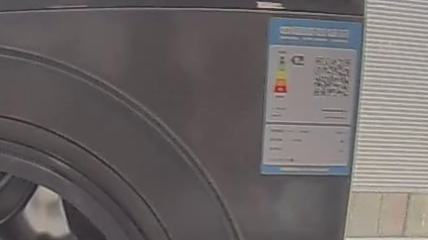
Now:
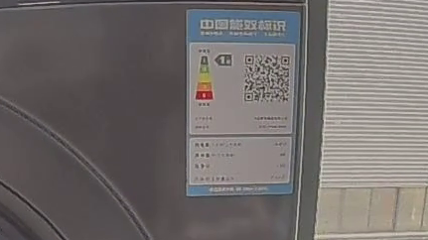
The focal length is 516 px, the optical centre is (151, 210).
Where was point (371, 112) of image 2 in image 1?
[388, 118]
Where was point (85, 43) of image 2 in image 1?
[184, 41]
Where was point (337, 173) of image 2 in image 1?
[360, 171]
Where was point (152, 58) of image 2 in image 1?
[239, 56]
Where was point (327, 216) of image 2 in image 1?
[349, 215]
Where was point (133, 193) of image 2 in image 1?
[216, 170]
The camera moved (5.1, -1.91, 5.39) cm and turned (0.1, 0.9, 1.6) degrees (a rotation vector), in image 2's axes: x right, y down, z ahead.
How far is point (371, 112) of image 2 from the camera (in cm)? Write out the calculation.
Same point in image 1: (388, 118)
Lens distortion: too large to triangulate
Depth: about 94.1 cm
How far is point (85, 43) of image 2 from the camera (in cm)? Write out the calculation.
Same point in image 1: (184, 41)
Lens distortion: too large to triangulate
Depth: about 28.6 cm
